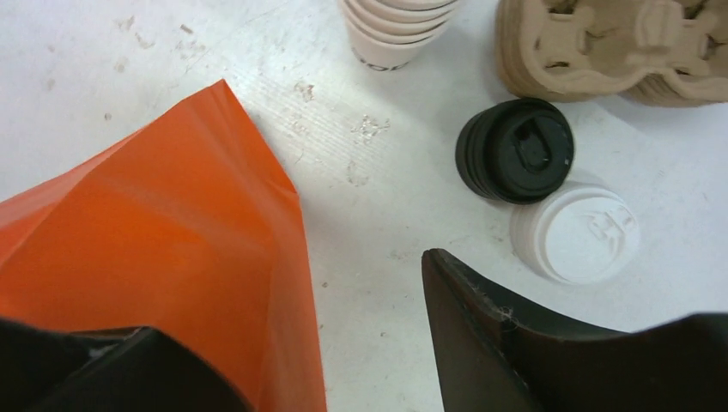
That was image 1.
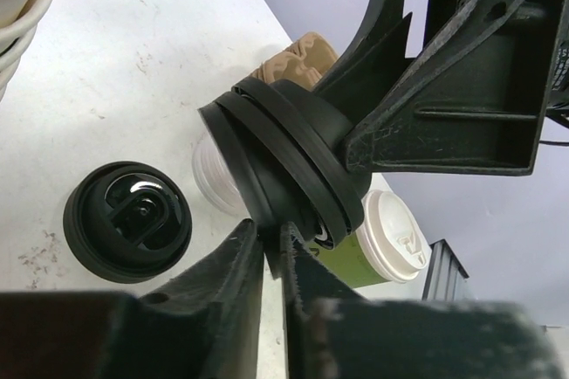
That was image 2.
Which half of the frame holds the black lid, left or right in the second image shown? left
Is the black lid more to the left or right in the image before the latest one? right
